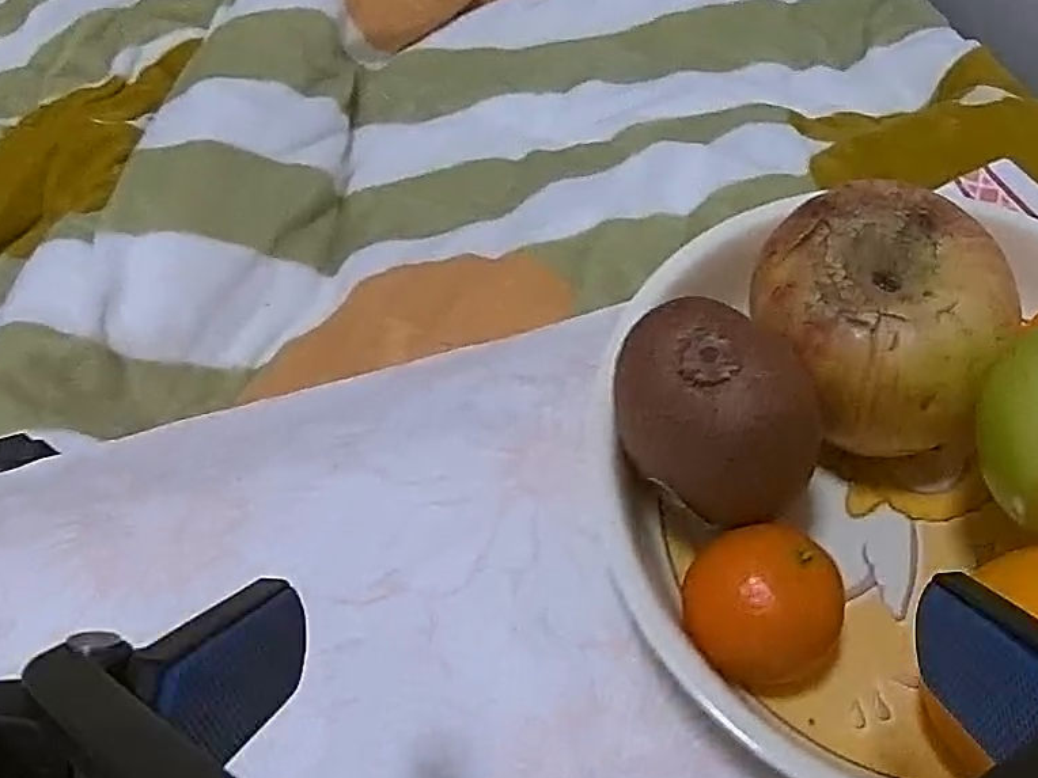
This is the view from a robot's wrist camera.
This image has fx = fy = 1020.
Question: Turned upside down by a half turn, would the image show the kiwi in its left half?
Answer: yes

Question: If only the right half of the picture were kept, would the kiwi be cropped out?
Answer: no

